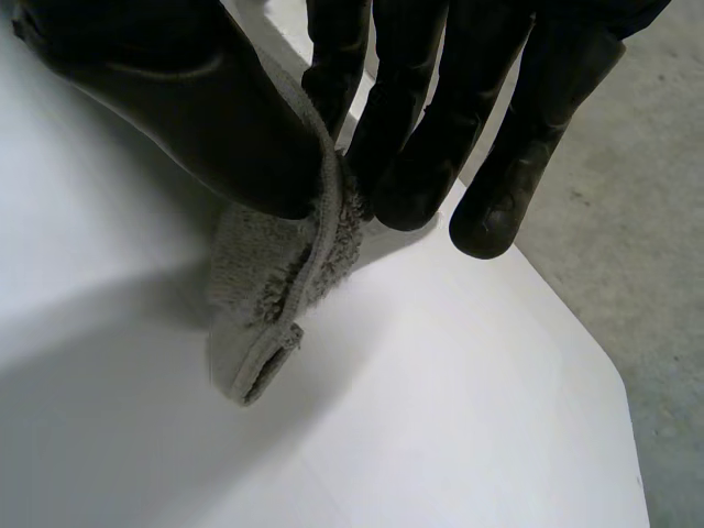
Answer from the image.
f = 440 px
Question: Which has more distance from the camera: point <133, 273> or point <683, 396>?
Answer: point <683, 396>

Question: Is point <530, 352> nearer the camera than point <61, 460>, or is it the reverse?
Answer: point <61, 460>

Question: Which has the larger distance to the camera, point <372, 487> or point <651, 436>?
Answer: point <651, 436>

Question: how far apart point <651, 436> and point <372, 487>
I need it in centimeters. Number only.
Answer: 63.7

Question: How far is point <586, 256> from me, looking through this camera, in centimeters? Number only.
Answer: 60.5

